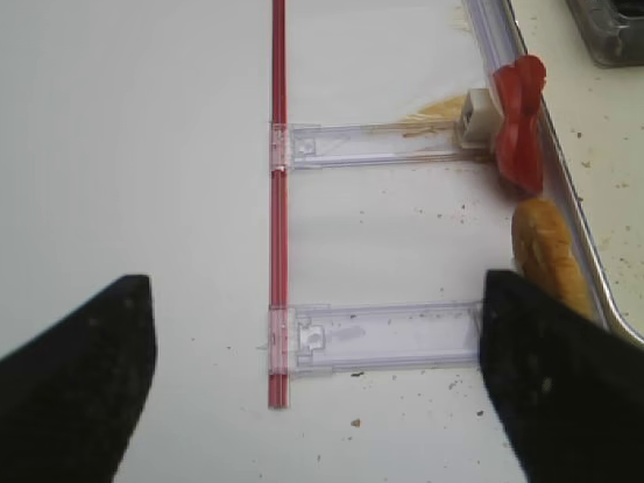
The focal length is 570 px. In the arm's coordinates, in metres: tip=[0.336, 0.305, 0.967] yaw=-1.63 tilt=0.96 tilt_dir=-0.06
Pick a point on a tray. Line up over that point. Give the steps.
Tray: at (614, 120)
Where the gripper would land: (313, 461)
Error right in the image ≈ 0.216 m
Error up in the image ≈ 0.216 m
Image right, in the arm's axes = (cos(yaw), sin(yaw)) = (cos(-1.63), sin(-1.63)) = (-0.059, -0.998)
Image up, in the arm's axes = (-sin(yaw), cos(yaw)) = (0.998, -0.059)
Move = error right × image right + error up × image up = 0.216 × (-0.059, -0.998) + 0.216 × (0.998, -0.059) = (0.203, -0.228) m
New position = tip + move = (0.336, 0.305) + (0.203, -0.228) = (0.539, 0.077) m
Distance to move = √(0.203² + (-0.228)²) = 0.305 m
Lined up to begin with (within 0.02 m)? 0.305 ≥ 0.02, so no
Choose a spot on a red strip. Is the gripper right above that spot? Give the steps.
Red strip: at (278, 221)
Where the gripper would land: (313, 461)
Error right in the image ≈ -0.021 m
Error up in the image ≈ 0.142 m
Image right, in the arm's axes = (cos(yaw), sin(yaw)) = (cos(-1.63), sin(-1.63)) = (-0.059, -0.998)
Image up, in the arm's axes = (-sin(yaw), cos(yaw)) = (0.998, -0.059)
Move = error right × image right + error up × image up = -0.021 × (-0.059, -0.998) + 0.142 × (0.998, -0.059) = (0.143, 0.013) m
New position = tip + move = (0.336, 0.305) + (0.143, 0.013) = (0.479, 0.318) m
Distance to move = √(0.143² + 0.013²) = 0.144 m
Lined up (within 0.02 m)? 0.144 ≥ 0.02, so no
